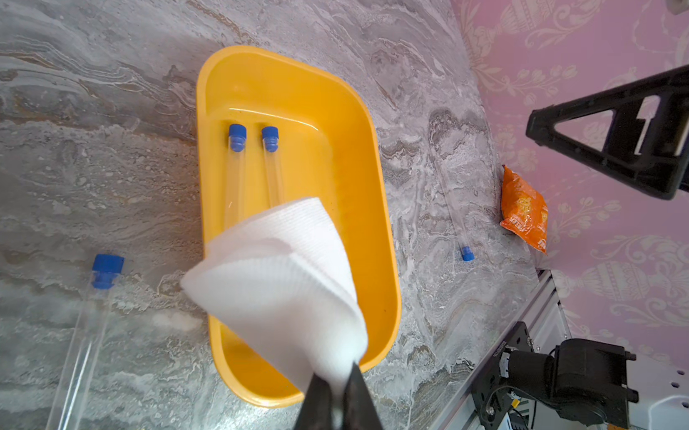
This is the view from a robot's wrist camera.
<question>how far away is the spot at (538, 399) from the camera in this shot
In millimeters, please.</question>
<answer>It's roughly 399mm from the lens.</answer>
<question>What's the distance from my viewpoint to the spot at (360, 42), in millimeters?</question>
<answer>Depth: 405mm.</answer>
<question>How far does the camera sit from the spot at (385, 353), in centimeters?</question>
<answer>23cm, roughly.</answer>
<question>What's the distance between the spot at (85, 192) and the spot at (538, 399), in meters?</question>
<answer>Roughly 0.56m in a straight line.</answer>
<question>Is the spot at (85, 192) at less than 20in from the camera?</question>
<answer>Yes.</answer>
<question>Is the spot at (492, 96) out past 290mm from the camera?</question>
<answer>Yes.</answer>
